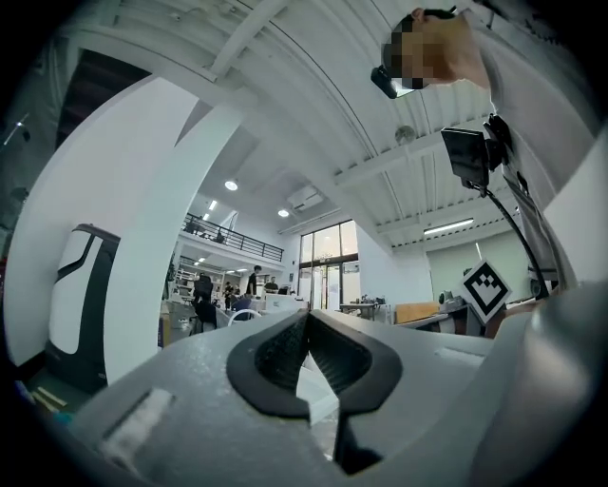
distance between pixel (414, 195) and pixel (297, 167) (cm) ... 213
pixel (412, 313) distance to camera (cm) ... 345
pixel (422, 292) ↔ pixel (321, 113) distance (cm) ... 510
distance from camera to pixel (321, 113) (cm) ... 120
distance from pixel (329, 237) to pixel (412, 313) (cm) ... 447
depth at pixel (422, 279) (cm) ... 372
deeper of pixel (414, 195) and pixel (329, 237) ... pixel (329, 237)
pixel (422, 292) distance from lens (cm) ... 358
